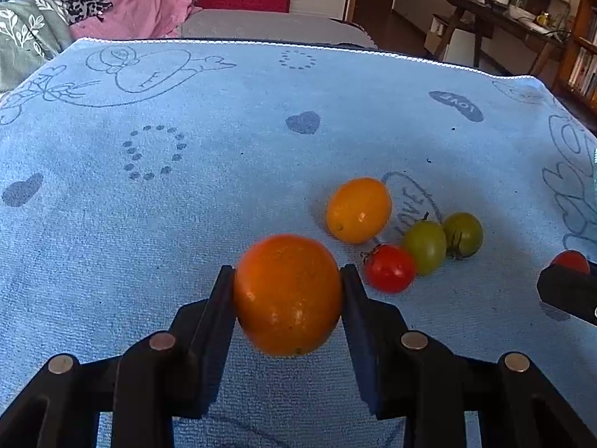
Q: Drawing a vertical divider line midway between the orange fruit located at x=286, y=278 and the red tomato located at x=391, y=270, which side of it is the orange fruit located at x=286, y=278 on, right or left?
A: left
Q: If an outpainting tool extended the scene outward past the red tomato located at x=391, y=270, away from the orange fruit located at x=286, y=278, which border would grow, right or left?
A: right
Q: If the two were slid sideways, each keeping its distance from the camera, until they overlapped in the picture, which of the red tomato located at x=391, y=270 or the orange fruit located at x=286, y=278 would be partly hidden?
A: the red tomato
Q: To make the orange fruit located at x=286, y=278 as far from the camera as the red tomato located at x=391, y=270, which way would the orange fruit located at x=286, y=278 need to move, toward the camera or away from the camera?
A: away from the camera
Q: Which side of the blue cloth located at x=94, y=206 do I nudge, right or left, so it ends up closer to the middle of the image?
A: left
